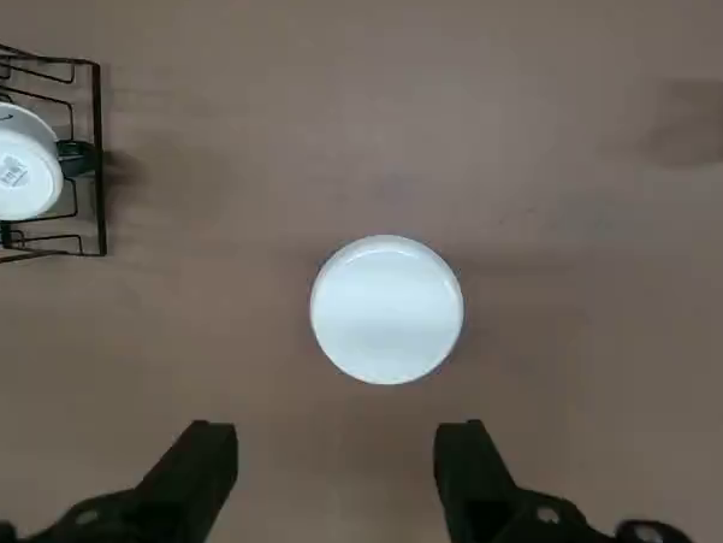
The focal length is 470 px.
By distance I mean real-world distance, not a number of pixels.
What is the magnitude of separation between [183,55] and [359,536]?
0.641 m

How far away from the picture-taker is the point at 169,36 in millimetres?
531

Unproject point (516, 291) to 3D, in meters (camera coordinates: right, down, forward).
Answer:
(0.181, 0.024, 0.539)

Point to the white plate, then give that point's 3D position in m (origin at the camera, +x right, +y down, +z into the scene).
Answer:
(387, 308), at (0.030, 0.043, 0.526)

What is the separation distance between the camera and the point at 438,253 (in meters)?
0.539

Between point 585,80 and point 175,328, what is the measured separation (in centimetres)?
55.8

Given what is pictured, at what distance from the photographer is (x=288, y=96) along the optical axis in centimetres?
52.8

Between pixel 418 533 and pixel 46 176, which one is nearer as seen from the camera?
pixel 46 176

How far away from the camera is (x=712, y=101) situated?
48.3 cm

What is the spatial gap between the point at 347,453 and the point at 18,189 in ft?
1.519

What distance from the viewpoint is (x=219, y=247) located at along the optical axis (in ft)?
1.863

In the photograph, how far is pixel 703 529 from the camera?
56.6cm

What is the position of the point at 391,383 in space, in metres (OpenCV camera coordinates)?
(0.035, 0.132, 0.543)

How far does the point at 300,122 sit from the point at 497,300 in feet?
1.004

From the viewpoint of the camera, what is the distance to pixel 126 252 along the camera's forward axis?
0.582 meters

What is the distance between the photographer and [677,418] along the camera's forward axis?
0.545 metres

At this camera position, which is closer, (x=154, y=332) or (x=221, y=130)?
(x=221, y=130)
